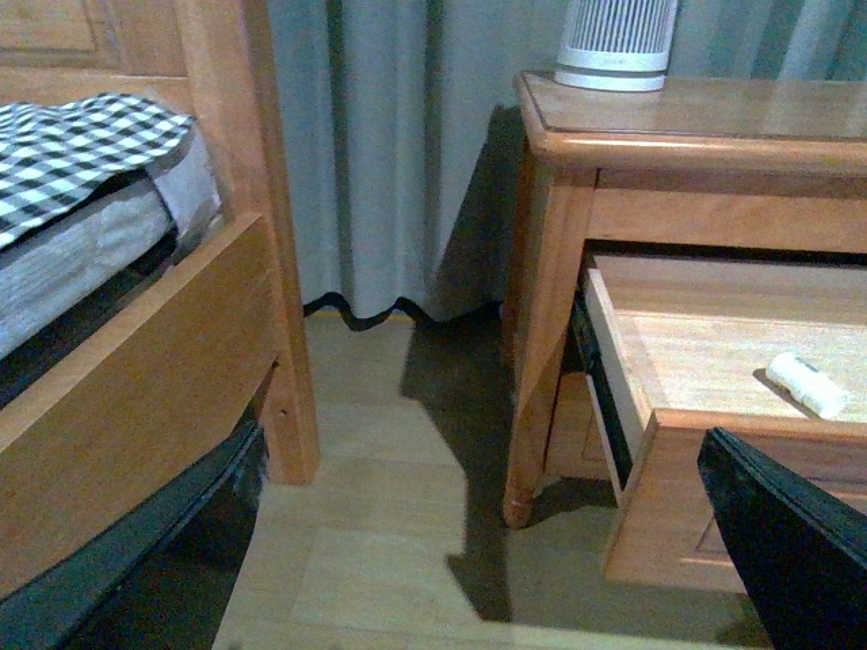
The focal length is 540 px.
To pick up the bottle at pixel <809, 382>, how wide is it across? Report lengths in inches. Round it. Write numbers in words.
One inch.
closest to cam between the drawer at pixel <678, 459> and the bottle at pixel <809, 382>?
The drawer.
